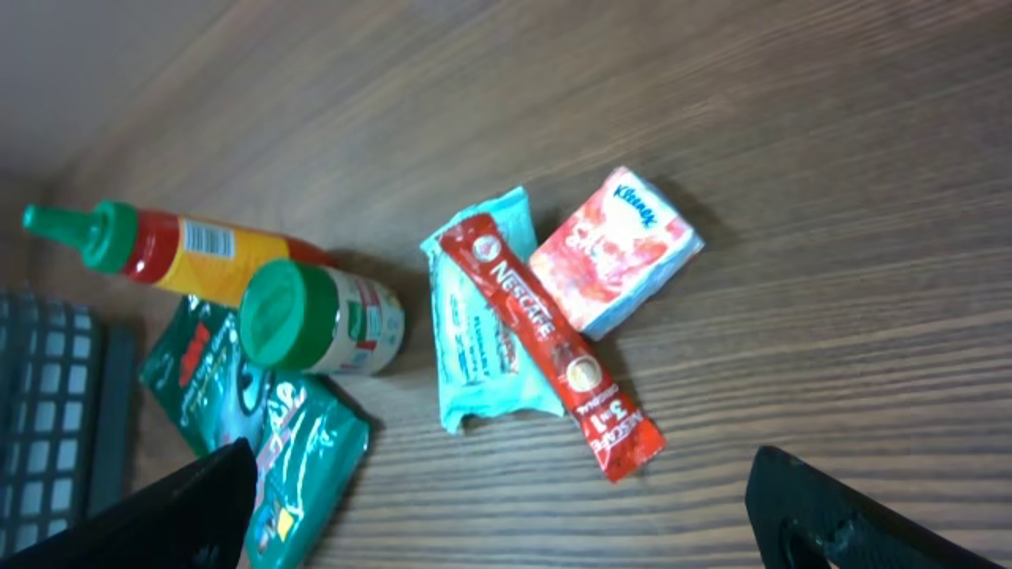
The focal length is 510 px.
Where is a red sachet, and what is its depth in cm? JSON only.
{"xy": [623, 435], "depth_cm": 24.6}
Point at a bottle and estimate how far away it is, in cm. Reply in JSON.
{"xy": [187, 255], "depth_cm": 30.3}
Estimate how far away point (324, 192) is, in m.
0.431
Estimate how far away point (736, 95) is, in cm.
26.0
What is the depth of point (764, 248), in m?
0.238
